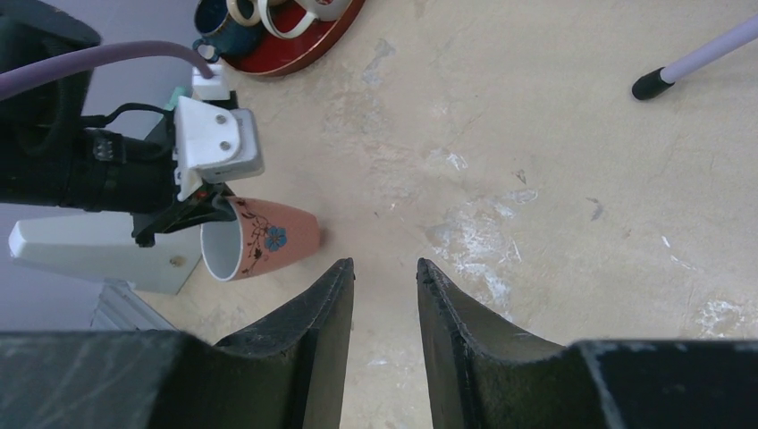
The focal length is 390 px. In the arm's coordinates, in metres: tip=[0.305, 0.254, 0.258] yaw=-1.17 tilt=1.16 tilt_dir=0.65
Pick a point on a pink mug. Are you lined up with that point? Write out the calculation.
Pink mug: at (254, 245)
Going straight down, the gripper lands at: (515, 312)
Error right in the picture ≈ -0.200 m
Error up in the picture ≈ 0.060 m
Picture right, in the arm's axes = (cos(yaw), sin(yaw)) = (cos(-1.17), sin(-1.17)) = (0.390, -0.921)
Picture up, in the arm's axes = (-sin(yaw), cos(yaw)) = (0.921, 0.390)
Move = error right × picture right + error up × picture up = -0.200 × (0.390, -0.921) + 0.060 × (0.921, 0.390) = (-0.023, 0.208) m
Goal = tip + move = (0.305, 0.254) + (-0.023, 0.208) = (0.282, 0.462) m
Length of the move = √((-0.023)² + 0.208²) = 0.209 m
Lined up (within 0.02 m)? 0.209 ≥ 0.02, so no
